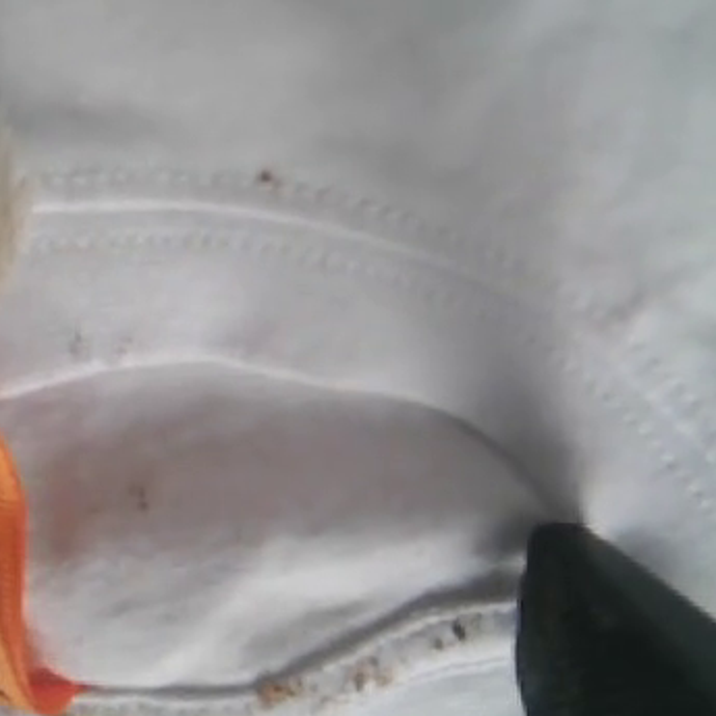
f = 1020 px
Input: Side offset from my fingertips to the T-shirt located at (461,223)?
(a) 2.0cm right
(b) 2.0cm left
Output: (a) 2.0cm right
